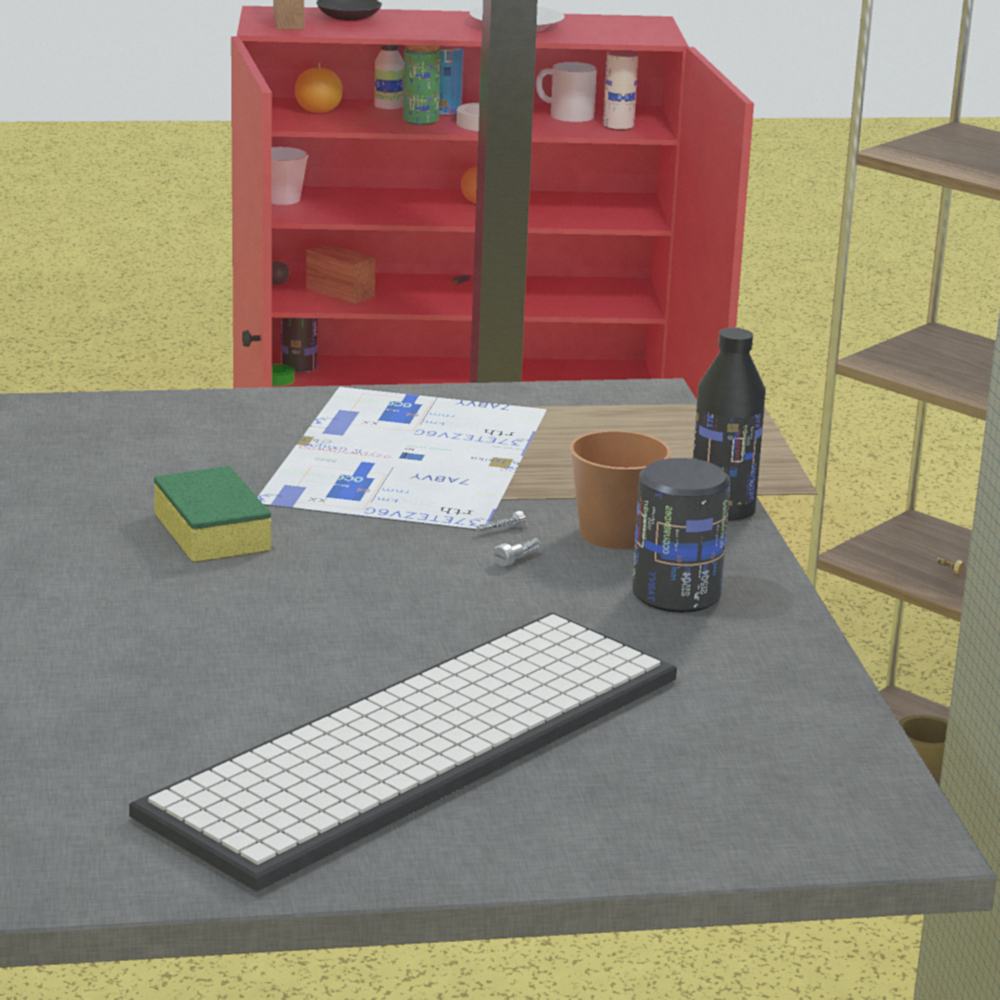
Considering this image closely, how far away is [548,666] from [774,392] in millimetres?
3121

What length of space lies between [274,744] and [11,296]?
3707 mm

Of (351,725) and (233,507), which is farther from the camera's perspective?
(233,507)

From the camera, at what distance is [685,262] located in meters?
4.177

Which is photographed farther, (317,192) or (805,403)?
(805,403)

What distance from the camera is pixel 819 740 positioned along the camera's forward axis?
5.965 feet

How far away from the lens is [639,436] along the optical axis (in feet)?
7.043

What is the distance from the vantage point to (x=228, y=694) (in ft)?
6.069

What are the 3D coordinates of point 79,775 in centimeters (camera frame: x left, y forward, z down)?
(29.7, 173.2, 19.5)

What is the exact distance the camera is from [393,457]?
89.87 inches

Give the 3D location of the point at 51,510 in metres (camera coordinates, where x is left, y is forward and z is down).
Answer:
(0.393, 2.148, 0.009)

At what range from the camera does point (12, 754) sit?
5.759ft

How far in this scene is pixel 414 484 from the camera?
222.6 centimetres

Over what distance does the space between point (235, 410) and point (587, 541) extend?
435 mm

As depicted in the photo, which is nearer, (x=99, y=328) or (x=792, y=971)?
(x=792, y=971)

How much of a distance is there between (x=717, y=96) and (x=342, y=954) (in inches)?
62.79

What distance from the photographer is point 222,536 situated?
6.760 ft
